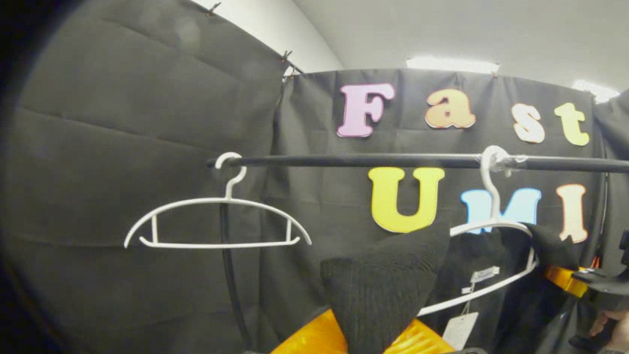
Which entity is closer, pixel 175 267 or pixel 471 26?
pixel 175 267

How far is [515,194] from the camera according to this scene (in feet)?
2.946

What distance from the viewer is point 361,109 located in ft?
4.808

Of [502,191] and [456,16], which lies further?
[456,16]

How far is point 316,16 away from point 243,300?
10.478ft

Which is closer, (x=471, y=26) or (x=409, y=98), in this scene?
(x=409, y=98)

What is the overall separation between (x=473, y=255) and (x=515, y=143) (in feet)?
3.861

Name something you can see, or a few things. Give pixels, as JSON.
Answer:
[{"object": "empty white hanger", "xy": [218, 225]}, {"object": "black rail", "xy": [406, 161]}]

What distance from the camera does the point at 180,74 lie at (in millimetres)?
988

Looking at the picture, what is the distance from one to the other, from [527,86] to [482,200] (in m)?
1.000

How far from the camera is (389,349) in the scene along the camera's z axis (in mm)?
72

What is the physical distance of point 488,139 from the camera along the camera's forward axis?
1.053 metres

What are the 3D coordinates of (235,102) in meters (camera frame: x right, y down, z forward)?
(-0.490, -0.499, 1.334)

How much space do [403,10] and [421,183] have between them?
2.313 meters

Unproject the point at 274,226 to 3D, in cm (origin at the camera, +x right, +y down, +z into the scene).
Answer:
(-24.0, 32.5, 136.7)

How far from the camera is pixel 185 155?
40.12 inches

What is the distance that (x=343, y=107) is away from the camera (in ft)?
5.012

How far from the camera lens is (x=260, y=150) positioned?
1.487m
